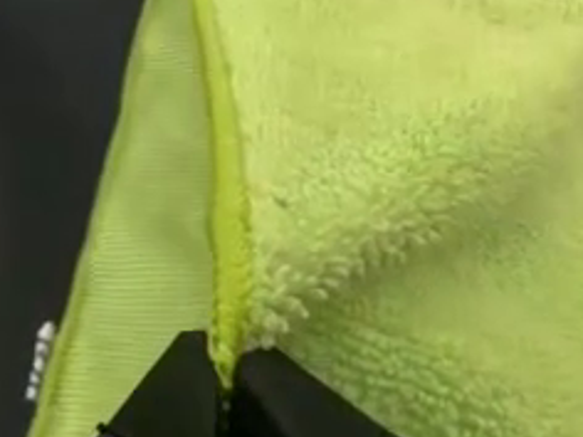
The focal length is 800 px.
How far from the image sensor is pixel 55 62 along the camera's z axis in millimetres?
276

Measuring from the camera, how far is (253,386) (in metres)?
0.087

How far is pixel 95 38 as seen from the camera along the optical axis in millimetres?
279

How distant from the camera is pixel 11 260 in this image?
23.3 cm

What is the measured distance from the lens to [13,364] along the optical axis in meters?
0.214

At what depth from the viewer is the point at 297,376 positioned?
0.297ft

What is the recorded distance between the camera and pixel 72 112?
0.858ft

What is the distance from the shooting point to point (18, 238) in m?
0.237

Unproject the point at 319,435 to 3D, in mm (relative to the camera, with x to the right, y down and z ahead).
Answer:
(2, 20, 75)

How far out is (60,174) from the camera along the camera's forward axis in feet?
0.814

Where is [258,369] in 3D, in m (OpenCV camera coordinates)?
(-0.004, 0.017, 0.092)

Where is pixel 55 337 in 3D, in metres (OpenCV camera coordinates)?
(-0.065, 0.033, 0.214)
